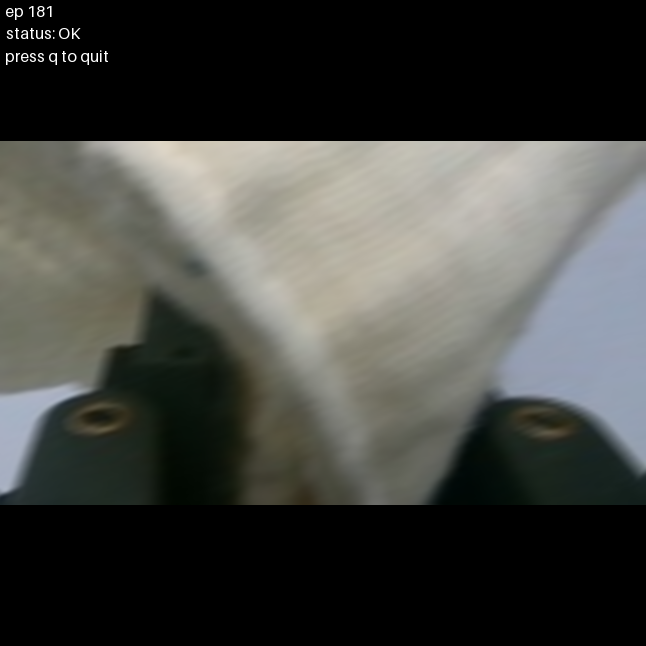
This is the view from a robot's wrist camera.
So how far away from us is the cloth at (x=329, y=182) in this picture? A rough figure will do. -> Approximately 0.07 metres.
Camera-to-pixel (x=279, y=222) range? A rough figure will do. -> Approximately 0.07 metres.
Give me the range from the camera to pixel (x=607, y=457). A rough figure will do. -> Approximately 0.08 metres.
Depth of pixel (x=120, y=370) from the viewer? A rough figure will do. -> Approximately 0.09 metres.
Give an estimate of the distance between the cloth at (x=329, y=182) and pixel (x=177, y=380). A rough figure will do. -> Approximately 0.03 metres.
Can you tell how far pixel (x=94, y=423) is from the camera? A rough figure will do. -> Approximately 0.08 metres.
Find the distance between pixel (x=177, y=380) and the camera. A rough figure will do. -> Approximately 0.08 metres.
